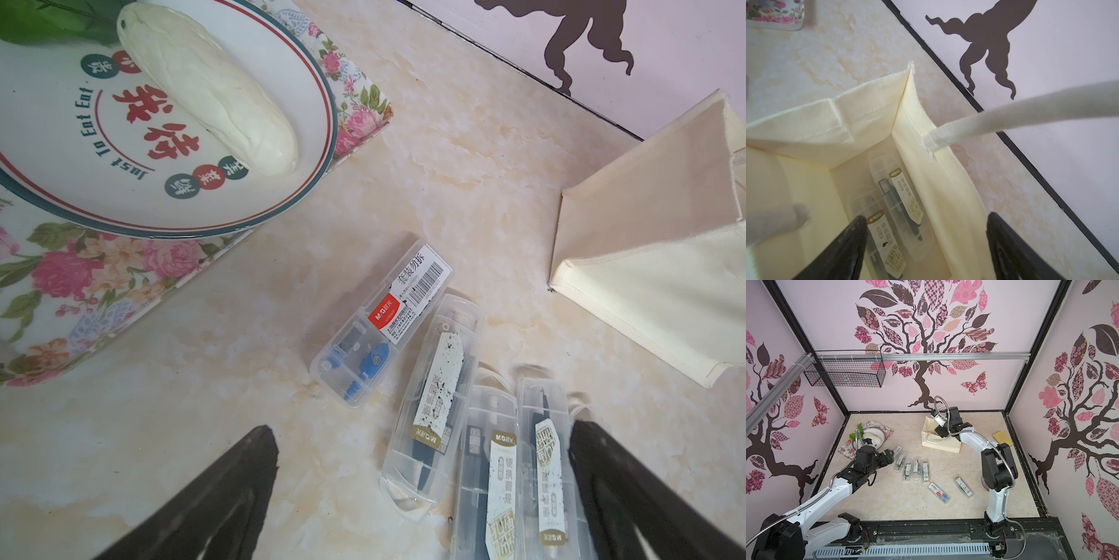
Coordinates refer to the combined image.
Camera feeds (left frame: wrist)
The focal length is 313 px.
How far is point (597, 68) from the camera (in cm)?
45.6
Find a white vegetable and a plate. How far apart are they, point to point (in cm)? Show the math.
White vegetable: at (207, 87), depth ≈ 18.3 cm
Plate: at (67, 145), depth ≈ 18.1 cm
Difference in the image plane ≈ 8.7 cm
Depth difference = 18.3 - 18.1 = 0.2 cm
Straight-line distance = sqrt(difference in the image plane^2 + depth difference^2) = sqrt(8.7^2 + 0.2^2) = 8.7 cm
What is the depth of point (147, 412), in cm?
16.7
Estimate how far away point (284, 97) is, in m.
0.246
